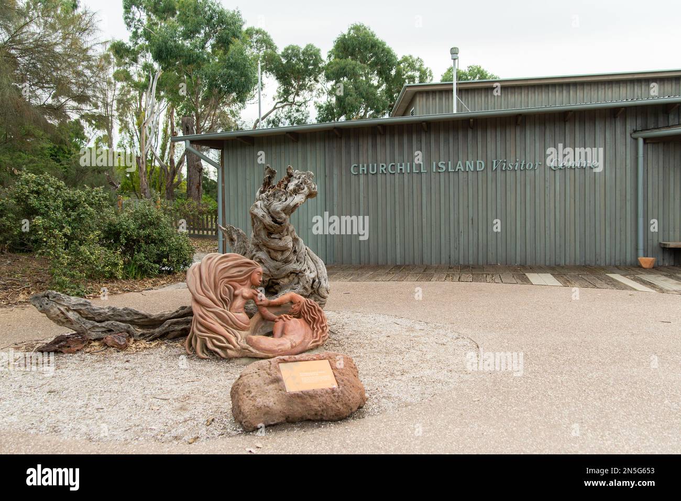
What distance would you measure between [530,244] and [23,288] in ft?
33.8

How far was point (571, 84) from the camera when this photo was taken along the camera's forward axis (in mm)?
16000

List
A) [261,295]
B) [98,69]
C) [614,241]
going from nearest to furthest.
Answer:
1. [261,295]
2. [614,241]
3. [98,69]

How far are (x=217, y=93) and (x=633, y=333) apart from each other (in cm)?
2414

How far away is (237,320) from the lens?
504cm

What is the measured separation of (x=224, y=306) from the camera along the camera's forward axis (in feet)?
16.8

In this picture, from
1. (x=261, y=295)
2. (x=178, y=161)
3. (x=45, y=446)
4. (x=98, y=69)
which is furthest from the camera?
(x=178, y=161)

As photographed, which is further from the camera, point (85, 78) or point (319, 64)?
point (319, 64)

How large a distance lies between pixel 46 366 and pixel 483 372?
13.1ft

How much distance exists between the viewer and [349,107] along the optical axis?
29.6 meters

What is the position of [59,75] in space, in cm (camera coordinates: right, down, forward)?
(-660, -413, 1223)

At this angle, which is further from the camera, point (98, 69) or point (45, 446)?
point (98, 69)

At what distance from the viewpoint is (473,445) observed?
9.95 feet

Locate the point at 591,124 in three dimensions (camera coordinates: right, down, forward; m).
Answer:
(5.56, -2.77, 11.48)

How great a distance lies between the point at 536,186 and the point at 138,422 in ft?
34.3

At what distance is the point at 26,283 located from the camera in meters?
9.44

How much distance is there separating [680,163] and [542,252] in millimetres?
3370

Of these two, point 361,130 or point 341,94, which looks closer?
point 361,130

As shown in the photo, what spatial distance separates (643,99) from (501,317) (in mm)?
6744

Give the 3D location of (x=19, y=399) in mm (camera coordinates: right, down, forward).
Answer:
(-2441, 1130, 3951)

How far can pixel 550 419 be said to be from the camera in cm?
340

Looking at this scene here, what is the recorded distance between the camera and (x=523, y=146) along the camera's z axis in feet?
38.7
